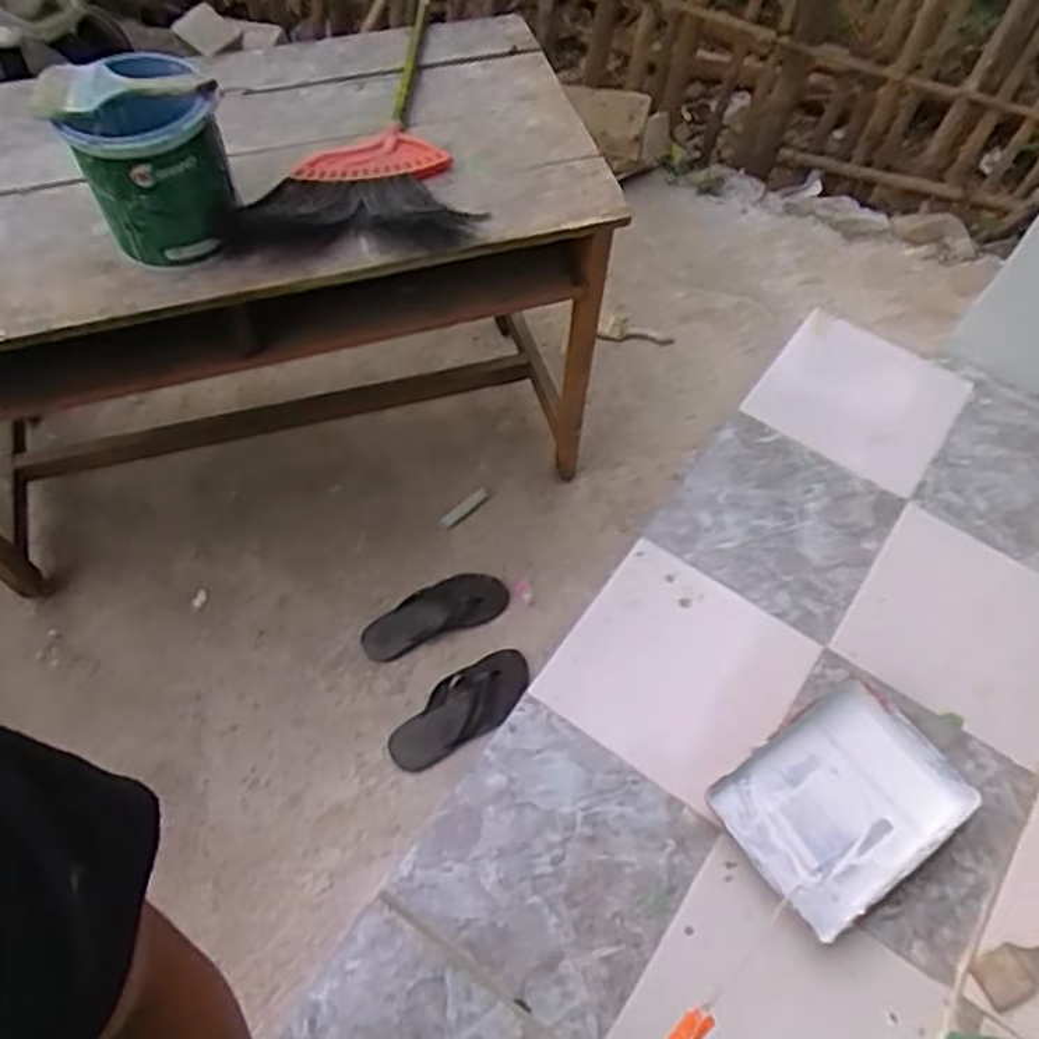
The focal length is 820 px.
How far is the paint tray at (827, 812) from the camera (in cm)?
135.4
